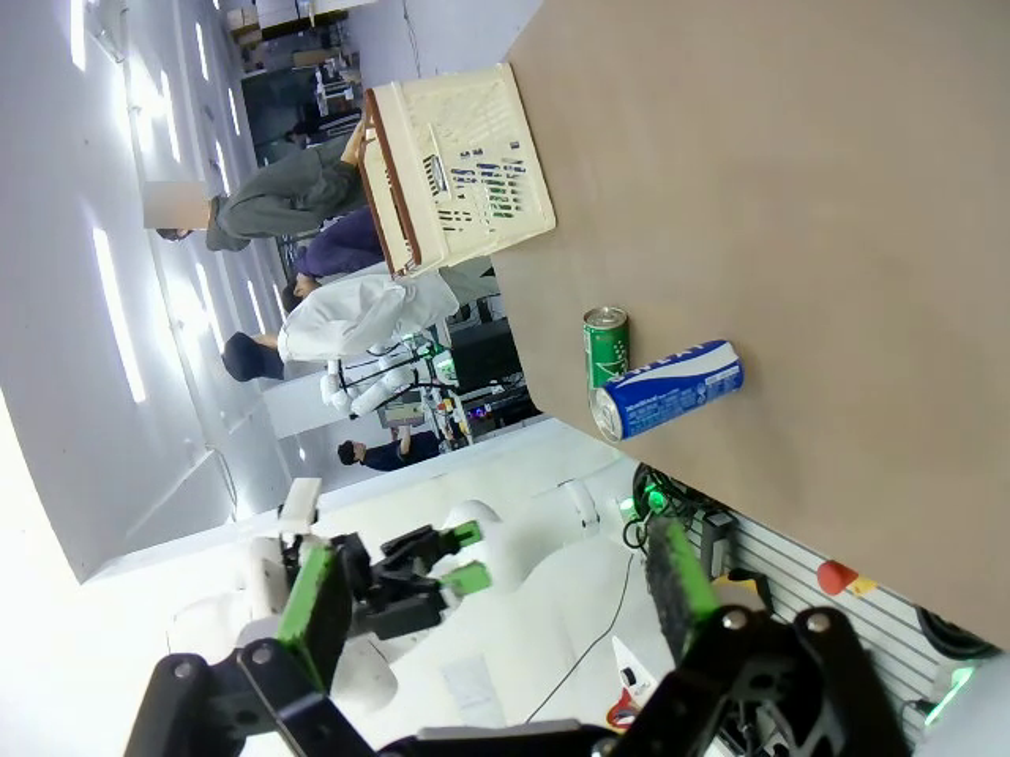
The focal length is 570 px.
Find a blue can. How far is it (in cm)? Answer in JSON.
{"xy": [682, 382], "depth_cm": 46.5}
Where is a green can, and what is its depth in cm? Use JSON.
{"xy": [605, 324], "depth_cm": 66.4}
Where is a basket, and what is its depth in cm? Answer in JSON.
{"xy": [450, 166], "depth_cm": 70.9}
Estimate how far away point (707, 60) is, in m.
0.372
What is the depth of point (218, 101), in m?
5.386
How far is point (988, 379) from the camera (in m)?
0.236
